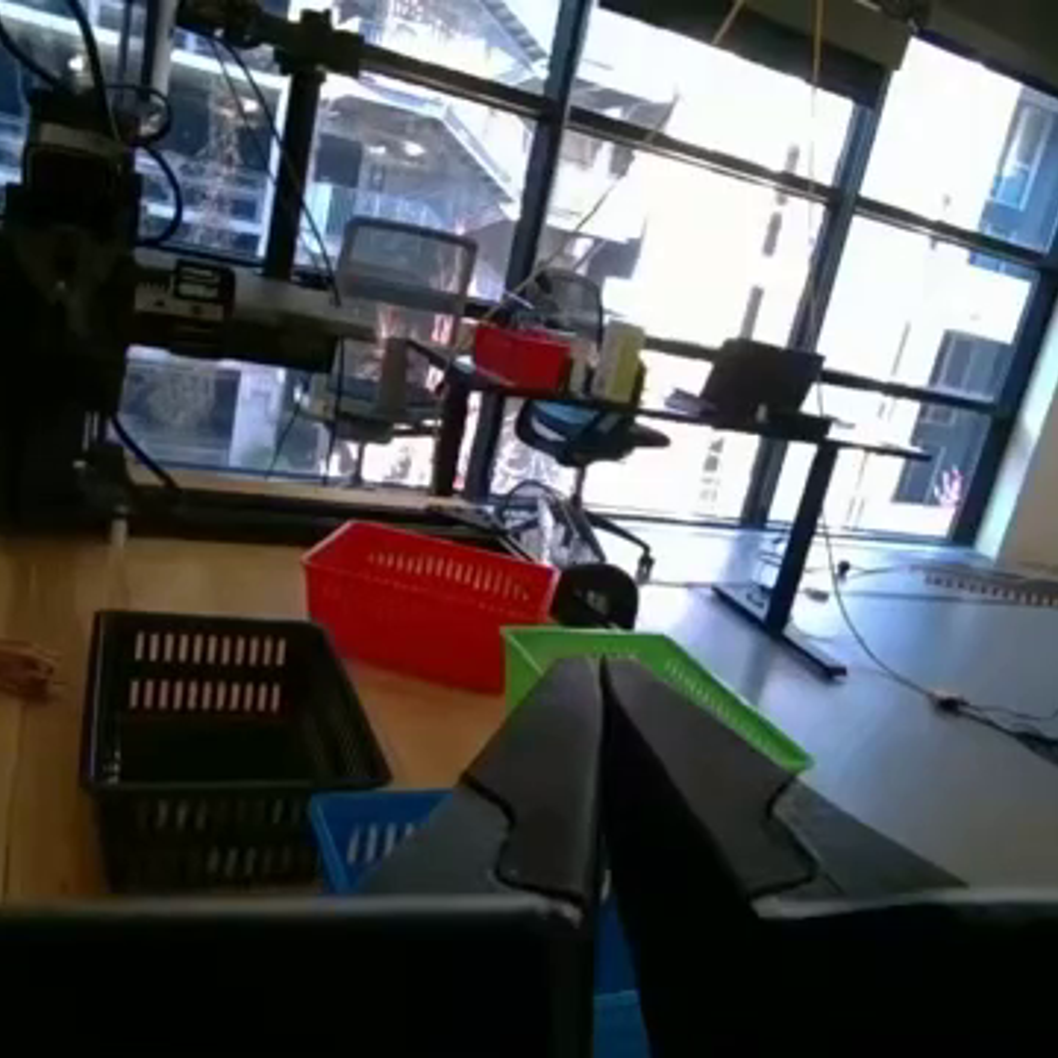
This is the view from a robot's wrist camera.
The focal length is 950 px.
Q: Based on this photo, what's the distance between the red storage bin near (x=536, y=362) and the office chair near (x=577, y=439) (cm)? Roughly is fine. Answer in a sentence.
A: The distance of the red storage bin near (x=536, y=362) from the office chair near (x=577, y=439) is about 54 centimetres.
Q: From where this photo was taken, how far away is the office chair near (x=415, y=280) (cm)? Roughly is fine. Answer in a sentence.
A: The office chair near (x=415, y=280) has a depth from the camera of 353 centimetres.
